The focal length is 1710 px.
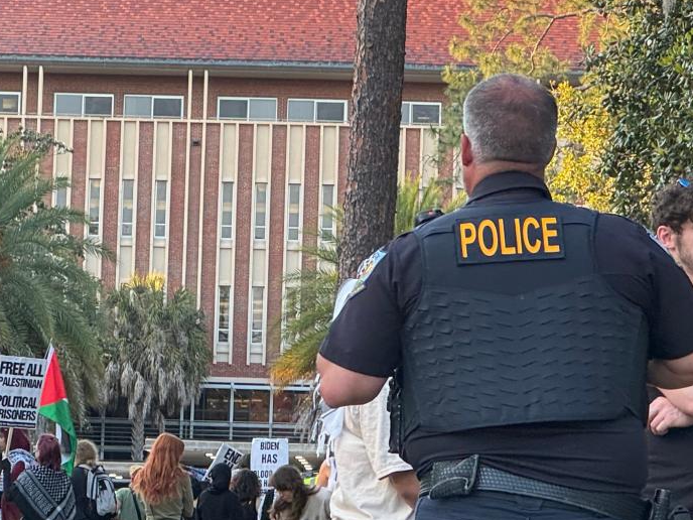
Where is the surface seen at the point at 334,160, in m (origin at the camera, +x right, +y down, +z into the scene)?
(-0.48, -4.12, 71.49)

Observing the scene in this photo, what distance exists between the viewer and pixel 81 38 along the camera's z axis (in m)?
72.4

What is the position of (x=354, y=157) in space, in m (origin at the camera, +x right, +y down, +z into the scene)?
(0.05, -0.72, 12.17)

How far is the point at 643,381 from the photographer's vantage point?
3872 millimetres

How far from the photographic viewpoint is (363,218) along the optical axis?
39.8 ft

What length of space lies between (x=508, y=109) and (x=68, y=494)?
1222cm

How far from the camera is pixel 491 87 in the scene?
4.09m

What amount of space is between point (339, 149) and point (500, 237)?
223 feet

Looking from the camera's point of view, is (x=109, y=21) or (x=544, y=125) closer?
(x=544, y=125)

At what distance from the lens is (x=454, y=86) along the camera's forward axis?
41.1m

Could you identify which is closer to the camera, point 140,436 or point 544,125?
point 544,125

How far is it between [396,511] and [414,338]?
1.38m

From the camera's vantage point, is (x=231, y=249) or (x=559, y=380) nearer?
(x=559, y=380)

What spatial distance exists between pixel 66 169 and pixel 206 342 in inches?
360

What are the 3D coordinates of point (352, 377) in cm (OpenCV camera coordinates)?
(1, 27, 390)

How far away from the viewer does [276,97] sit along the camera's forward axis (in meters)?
73.1

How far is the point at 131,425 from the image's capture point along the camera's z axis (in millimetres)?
70933

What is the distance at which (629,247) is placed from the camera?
3.81 metres

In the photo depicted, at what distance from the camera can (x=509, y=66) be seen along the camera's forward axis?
38425mm

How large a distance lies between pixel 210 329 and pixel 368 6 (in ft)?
197

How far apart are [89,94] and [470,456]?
70.3 m
